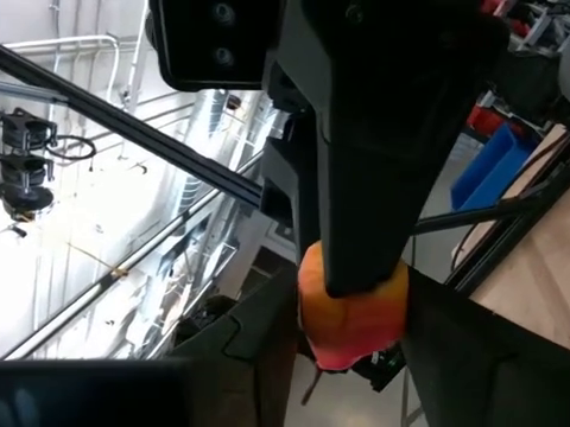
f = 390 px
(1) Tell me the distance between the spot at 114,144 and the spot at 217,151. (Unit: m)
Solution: 1.64 m
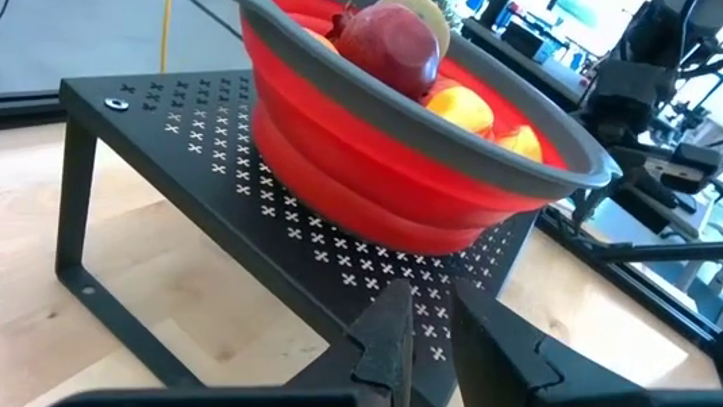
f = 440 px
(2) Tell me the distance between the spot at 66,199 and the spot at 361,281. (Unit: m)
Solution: 0.17 m
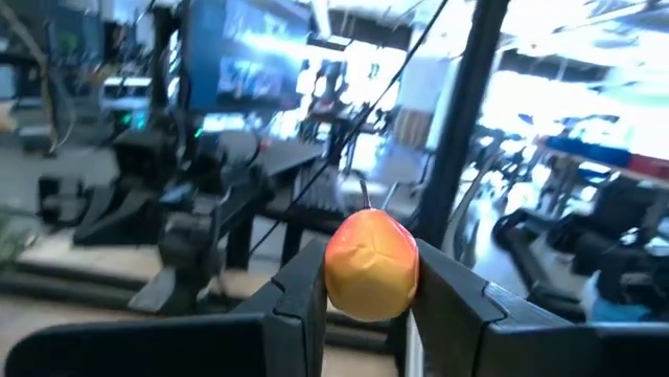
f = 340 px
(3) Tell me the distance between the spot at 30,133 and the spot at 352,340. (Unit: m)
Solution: 4.15 m
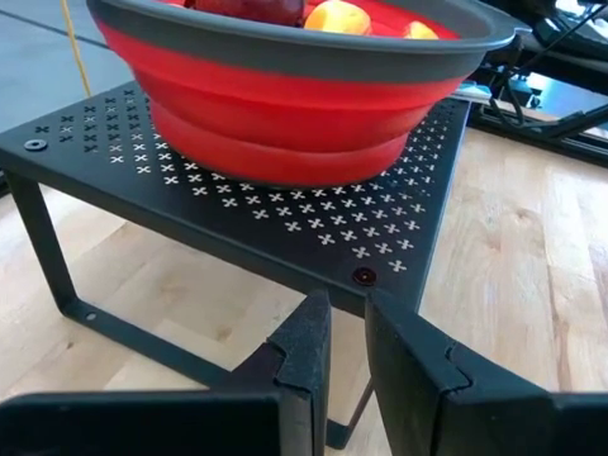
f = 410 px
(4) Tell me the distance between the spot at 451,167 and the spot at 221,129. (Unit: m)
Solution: 0.14 m
